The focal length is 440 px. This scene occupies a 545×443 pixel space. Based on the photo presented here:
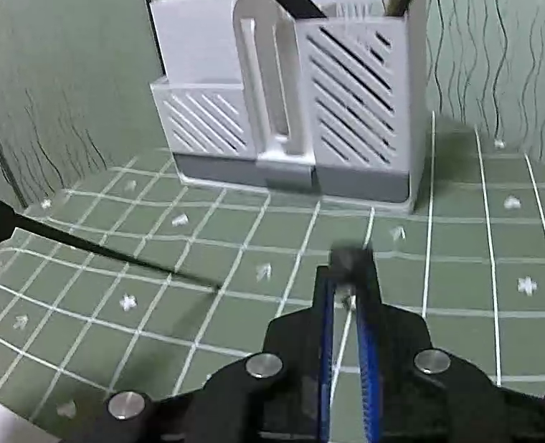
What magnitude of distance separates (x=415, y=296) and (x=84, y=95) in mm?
802

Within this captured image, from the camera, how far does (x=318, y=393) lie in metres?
0.079

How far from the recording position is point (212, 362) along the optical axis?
0.903ft

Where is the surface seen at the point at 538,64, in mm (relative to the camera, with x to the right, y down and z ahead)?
(370, -216, 508)

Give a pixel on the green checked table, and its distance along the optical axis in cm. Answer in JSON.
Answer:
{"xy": [523, 233], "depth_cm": 30.7}

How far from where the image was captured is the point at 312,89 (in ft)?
1.041

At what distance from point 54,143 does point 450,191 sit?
76.0 centimetres

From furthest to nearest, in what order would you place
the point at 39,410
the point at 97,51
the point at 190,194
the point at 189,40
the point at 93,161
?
the point at 93,161
the point at 97,51
the point at 190,194
the point at 189,40
the point at 39,410

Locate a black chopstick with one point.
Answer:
(101,250)

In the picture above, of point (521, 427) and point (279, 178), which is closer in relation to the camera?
point (521, 427)

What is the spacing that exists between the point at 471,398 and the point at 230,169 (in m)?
0.361

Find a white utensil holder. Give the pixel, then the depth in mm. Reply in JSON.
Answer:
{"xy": [294, 95], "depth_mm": 336}

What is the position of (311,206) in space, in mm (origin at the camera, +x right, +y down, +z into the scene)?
(34, -13, 384)

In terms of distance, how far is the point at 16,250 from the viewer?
40.8 centimetres

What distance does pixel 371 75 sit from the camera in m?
0.290

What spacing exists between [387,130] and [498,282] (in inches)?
5.40

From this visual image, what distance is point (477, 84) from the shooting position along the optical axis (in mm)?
588

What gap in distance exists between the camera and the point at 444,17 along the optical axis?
0.554 meters

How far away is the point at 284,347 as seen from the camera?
0.305 ft

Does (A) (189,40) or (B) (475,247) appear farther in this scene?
(A) (189,40)
